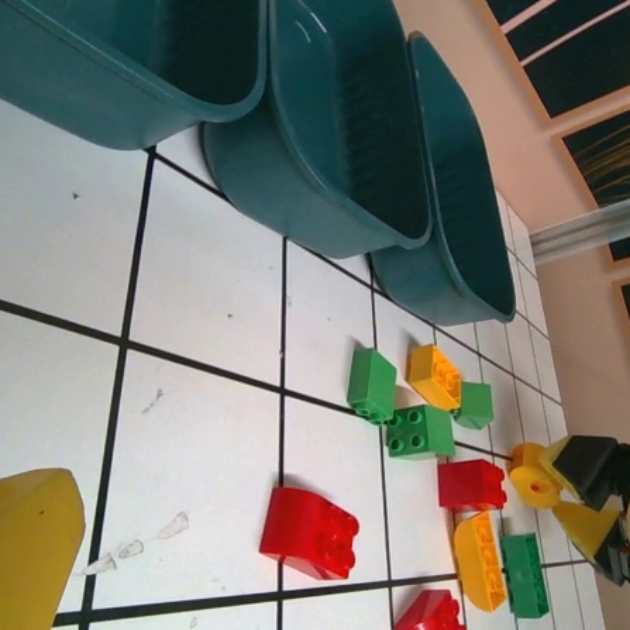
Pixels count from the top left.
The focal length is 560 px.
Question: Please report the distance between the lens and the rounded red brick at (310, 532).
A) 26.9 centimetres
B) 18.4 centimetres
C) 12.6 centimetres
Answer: A

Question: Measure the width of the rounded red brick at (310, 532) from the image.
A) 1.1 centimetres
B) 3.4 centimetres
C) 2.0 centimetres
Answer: B

